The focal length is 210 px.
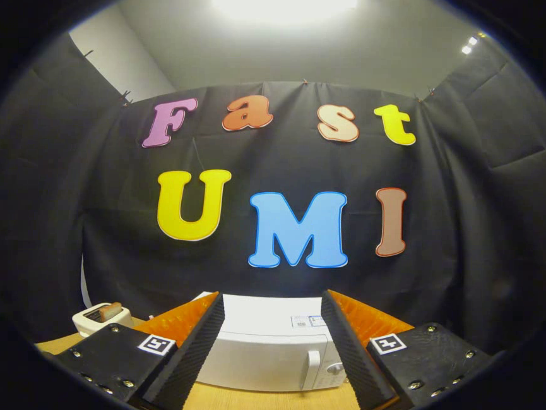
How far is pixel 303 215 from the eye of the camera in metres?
0.688

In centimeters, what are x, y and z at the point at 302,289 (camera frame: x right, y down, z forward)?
(9.9, 32.2, 63.6)

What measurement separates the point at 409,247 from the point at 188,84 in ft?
8.612

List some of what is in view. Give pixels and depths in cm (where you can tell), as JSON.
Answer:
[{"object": "pale upright door handle", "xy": [313, 369]}, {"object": "white box-shaped microwave", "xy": [264, 350], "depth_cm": 29.7}, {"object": "small cream-coloured toaster", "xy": [101, 318]}]

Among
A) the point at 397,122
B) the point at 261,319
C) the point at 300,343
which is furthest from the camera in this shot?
the point at 397,122

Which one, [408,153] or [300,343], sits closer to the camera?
[300,343]

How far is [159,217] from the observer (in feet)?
2.304

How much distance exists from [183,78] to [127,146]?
1.649 meters

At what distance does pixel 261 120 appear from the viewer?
2.662 ft

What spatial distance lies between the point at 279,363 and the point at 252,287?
14.41 inches

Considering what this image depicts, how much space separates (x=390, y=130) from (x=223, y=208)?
82.3 cm

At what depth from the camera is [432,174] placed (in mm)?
704

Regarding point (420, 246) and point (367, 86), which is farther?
point (367, 86)

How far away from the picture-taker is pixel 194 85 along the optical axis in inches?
73.67

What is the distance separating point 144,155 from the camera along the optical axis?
2.560 ft

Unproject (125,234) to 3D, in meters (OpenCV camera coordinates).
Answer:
(-0.609, 0.129, 0.686)

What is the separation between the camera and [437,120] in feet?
2.411

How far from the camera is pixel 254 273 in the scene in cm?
65.6
